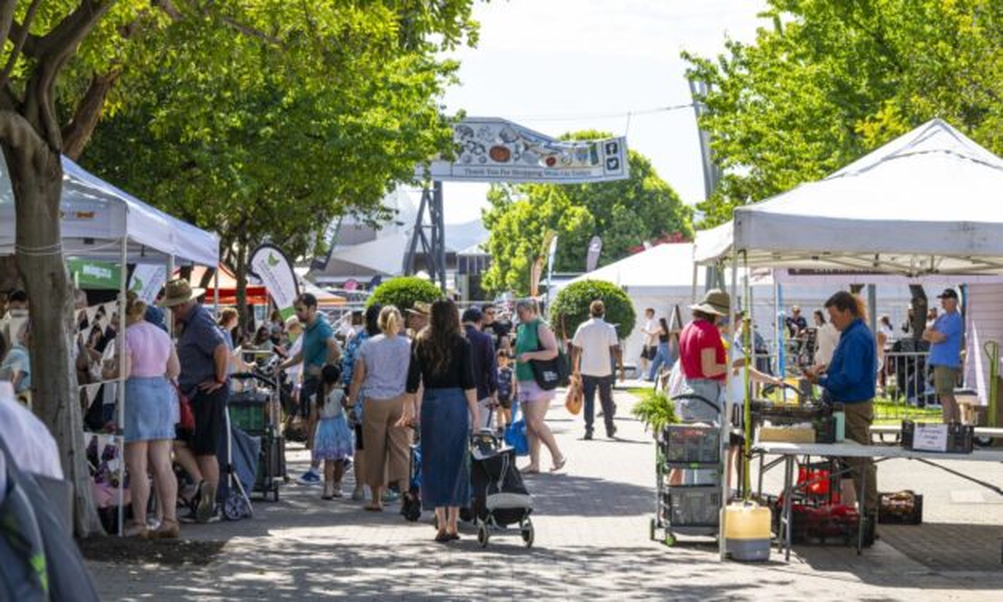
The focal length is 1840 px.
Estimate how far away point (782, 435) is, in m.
12.758
